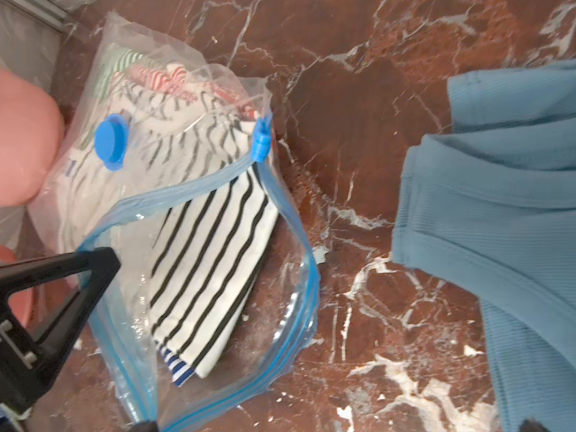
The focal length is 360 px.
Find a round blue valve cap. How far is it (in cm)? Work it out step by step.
Pixel: (111, 141)
Endpoints: (108, 169), (114, 114)
Apparent size = sqrt((114 - 108)**2 + (169 - 114)**2) = 55 px
Real size ~ 5.2 cm
Distance from the camera = focal length * real size / apparent size = 360 * 5.2 / 55 = 34.0 cm
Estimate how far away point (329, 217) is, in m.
0.27
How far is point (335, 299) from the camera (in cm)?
25.2
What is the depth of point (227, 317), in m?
0.28
